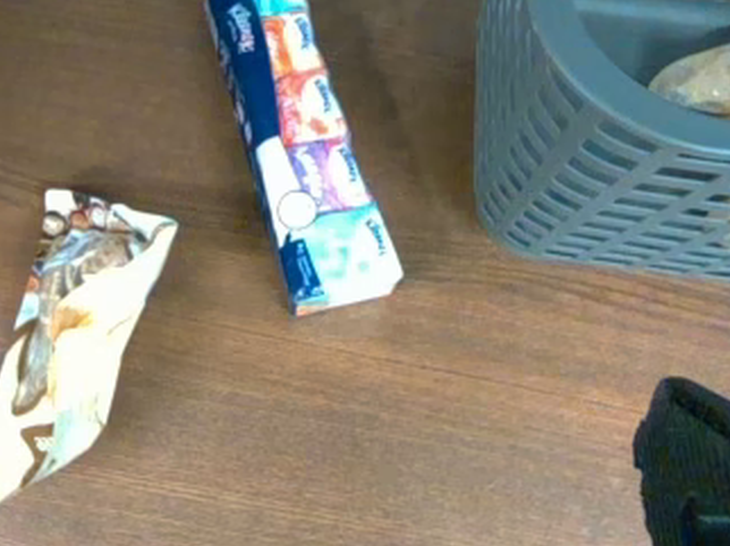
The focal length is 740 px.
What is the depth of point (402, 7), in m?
0.627
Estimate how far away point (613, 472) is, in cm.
47.6
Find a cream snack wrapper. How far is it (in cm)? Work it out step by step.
Pixel: (105, 243)
Endpoints: (16, 491), (113, 205)
Span in pixels = sqrt((113 - 16)^2 + (491 - 205)^2) = 302 px
Real span: about 18.2 cm
Depth = focal length * real span / span in pixels = 740 * 18.2 / 302 = 44.6 cm
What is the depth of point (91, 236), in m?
0.491
